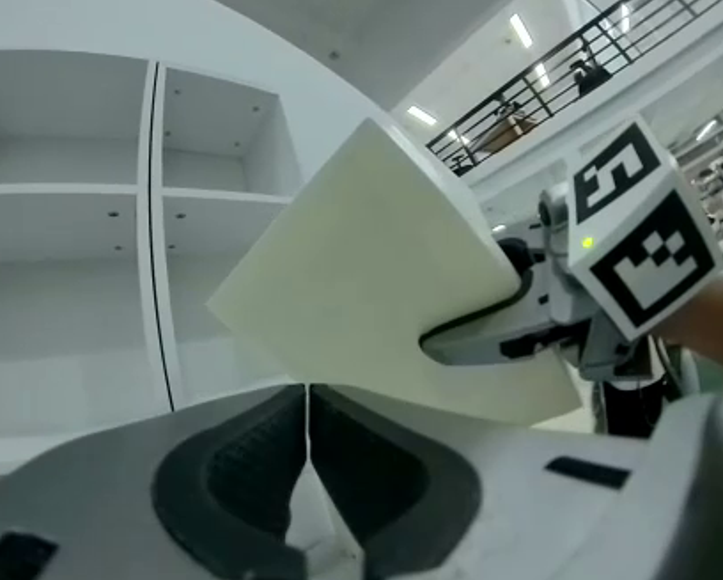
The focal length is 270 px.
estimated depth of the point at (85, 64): 21 cm.
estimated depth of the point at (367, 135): 14 cm.
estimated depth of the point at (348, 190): 16 cm.
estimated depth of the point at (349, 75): 368 cm.
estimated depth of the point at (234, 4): 202 cm.
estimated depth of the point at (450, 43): 330 cm.
